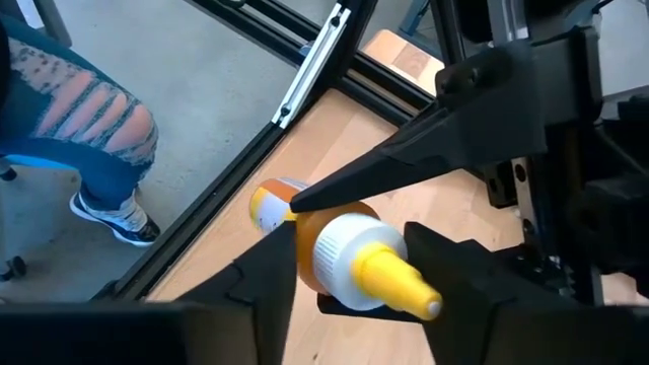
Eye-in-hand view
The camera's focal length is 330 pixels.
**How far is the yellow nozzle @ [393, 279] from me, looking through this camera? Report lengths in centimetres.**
8.8

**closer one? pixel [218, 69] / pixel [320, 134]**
pixel [320, 134]

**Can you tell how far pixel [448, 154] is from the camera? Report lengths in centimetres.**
9.5

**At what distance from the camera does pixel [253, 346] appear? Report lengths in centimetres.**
6.0

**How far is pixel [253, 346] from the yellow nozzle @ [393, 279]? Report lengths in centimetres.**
4.2

